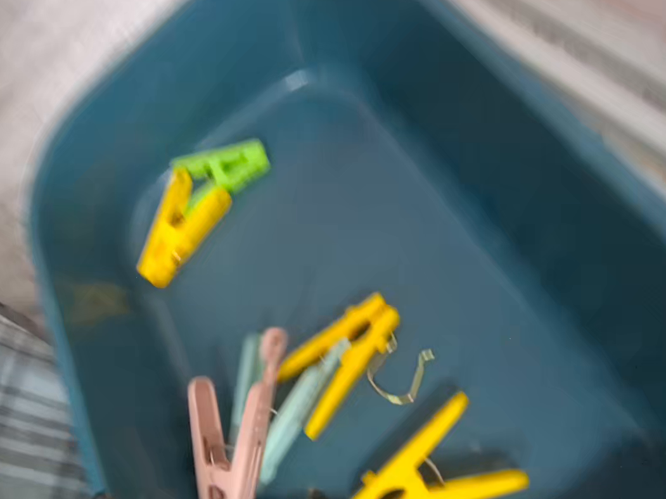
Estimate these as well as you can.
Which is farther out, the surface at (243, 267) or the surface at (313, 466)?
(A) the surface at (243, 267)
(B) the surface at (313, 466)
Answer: (A) the surface at (243, 267)
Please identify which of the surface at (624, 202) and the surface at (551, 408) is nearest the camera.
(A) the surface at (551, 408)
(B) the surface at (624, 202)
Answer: (B) the surface at (624, 202)
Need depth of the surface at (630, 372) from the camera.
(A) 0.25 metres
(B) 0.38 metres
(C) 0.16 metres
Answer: (C) 0.16 metres
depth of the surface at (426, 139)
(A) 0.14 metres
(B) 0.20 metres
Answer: (B) 0.20 metres
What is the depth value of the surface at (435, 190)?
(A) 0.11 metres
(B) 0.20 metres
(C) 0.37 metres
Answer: (B) 0.20 metres
